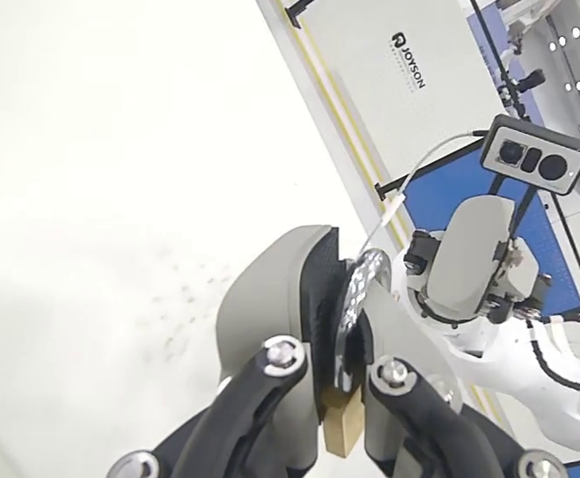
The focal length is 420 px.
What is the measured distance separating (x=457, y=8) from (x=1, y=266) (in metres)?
2.807

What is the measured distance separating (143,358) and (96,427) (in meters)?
0.052

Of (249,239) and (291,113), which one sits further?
(291,113)

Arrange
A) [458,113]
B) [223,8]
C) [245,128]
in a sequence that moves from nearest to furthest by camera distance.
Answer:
1. [245,128]
2. [223,8]
3. [458,113]

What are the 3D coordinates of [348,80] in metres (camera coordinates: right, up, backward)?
(0.387, 1.052, -2.832)

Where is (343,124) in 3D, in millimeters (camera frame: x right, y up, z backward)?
(367, 778, -2896)

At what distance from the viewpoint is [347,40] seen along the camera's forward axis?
2774mm

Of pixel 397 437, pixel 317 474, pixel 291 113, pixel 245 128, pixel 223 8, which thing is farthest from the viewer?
pixel 291 113

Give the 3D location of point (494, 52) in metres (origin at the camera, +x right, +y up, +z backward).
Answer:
(1.193, 1.103, -2.379)

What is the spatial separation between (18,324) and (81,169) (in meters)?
0.114

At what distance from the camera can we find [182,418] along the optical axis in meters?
0.290

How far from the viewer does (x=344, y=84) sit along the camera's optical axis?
112.21 inches

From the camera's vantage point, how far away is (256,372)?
0.282 feet

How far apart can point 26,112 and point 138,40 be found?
6.21 inches

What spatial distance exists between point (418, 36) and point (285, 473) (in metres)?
2.883

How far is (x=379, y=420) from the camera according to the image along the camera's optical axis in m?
0.087

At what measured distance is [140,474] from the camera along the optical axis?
0.073 m

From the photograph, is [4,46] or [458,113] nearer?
[4,46]

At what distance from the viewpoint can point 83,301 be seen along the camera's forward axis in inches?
10.45

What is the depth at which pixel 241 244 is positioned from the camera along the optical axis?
1.386ft

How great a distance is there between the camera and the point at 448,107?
8.545 feet

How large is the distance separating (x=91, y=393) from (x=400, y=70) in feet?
9.151

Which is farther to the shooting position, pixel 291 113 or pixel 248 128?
pixel 291 113
